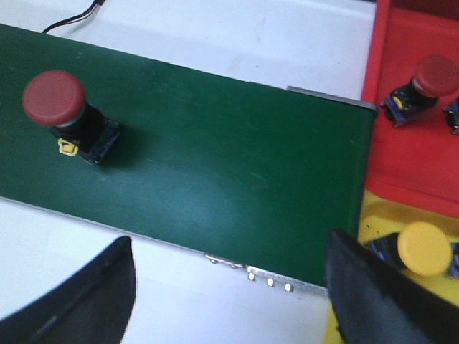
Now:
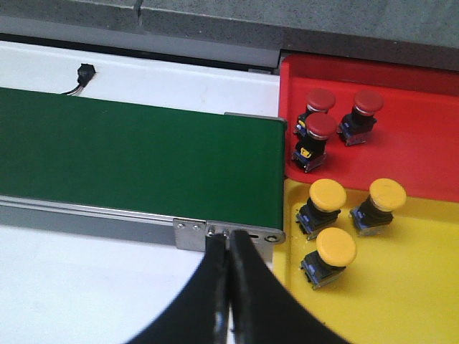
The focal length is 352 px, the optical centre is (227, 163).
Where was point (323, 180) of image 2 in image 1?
[422, 226]
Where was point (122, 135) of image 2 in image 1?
[143, 116]
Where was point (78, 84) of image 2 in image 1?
[93, 1]
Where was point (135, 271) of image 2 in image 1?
[157, 284]
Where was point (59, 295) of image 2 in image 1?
hidden
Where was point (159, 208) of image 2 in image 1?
[187, 238]
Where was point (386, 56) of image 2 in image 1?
out of view
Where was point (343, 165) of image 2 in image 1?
[443, 164]
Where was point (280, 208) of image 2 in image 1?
hidden
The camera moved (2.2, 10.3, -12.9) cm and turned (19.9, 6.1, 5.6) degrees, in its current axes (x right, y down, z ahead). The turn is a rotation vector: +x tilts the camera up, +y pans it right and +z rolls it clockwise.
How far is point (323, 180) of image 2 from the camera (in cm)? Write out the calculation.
Same point in image 1: (422, 226)
Lens distortion: small
With the camera's turn undone = (422, 226) rotated by (-19.9, -6.1, -5.6) degrees = (407, 338)
Disparity in y = 338 − 180 = 158 px
Pixels from centre = 338 − 163 = 175 px
Depth = (focal length × move down − pixels from centre × move ahead) / disparity = (352 × 10.3 − 175 × (-12.9)) / 158 = (3625.6 − (-2257.5)) / 158 = 5883.1 / 158 = 37.2 cm
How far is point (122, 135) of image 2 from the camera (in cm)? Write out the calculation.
Same point in image 1: (143, 116)
Lens distortion: small
With the camera's turn undone = (143, 116) rotated by (-19.9, -6.1, -5.6) degrees = (102, 251)
Disparity in y = 251 − 135 = 116 px
Pixels from centre = 251 − 163 = 88 px
Depth = (focal length × move down − pixels from centre × move ahead) / disparity = (352 × 10.3 − 88 × (-12.9)) / 116 = (3625.6 − (-1135.2)) / 116 = 4760.8 / 116 = 41.0 cm
